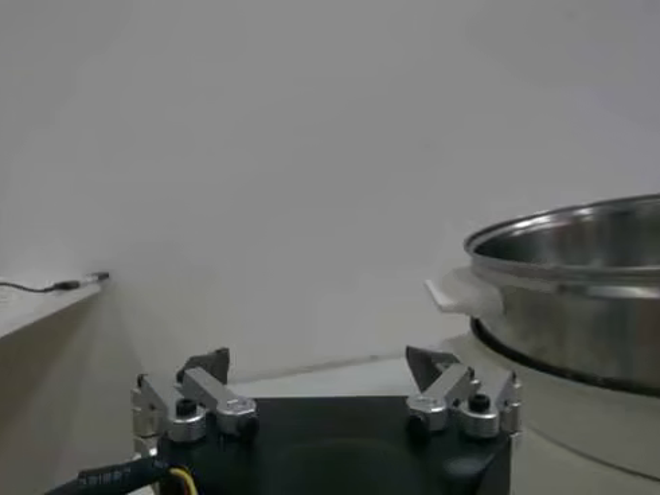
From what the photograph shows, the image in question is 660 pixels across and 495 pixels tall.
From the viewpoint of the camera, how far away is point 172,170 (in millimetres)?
686

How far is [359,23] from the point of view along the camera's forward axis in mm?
660

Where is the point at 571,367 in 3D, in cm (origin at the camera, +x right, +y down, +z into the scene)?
(15.0, 7.5, 28.8)

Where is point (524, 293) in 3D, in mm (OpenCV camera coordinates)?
(129, 31, 306)

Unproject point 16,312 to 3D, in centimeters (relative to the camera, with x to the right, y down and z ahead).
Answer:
(-40.7, 8.4, 53.8)

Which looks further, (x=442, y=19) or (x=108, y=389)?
(x=108, y=389)

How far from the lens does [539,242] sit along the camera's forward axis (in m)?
0.470

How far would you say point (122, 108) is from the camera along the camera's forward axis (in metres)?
0.670

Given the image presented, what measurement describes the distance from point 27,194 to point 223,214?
0.329m

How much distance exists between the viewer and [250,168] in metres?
0.688

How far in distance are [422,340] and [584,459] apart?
43.8cm

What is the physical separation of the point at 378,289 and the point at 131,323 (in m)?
0.416

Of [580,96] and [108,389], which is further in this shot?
[108,389]

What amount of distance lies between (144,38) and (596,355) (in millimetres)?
696

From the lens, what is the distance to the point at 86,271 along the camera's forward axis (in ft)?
2.312

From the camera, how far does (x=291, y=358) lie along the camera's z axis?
73.4 centimetres

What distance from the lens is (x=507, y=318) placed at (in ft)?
1.085

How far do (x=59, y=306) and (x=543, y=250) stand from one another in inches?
24.09

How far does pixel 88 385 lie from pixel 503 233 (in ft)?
2.295

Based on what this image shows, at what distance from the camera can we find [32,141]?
0.674 metres

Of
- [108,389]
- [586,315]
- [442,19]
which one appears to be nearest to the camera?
[586,315]

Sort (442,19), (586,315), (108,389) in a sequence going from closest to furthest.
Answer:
(586,315)
(442,19)
(108,389)

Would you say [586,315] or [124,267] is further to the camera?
[124,267]
